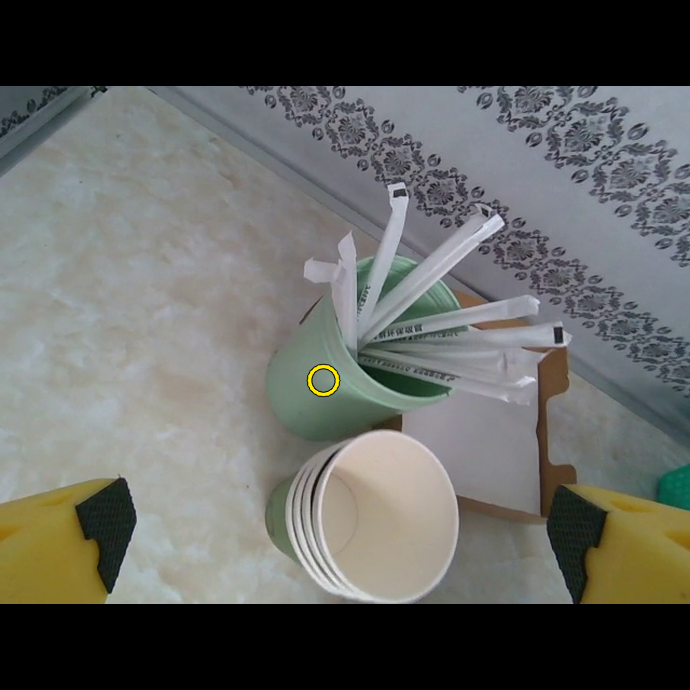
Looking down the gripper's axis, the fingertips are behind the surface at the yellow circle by 0.177 metres.
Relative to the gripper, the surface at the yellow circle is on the left.
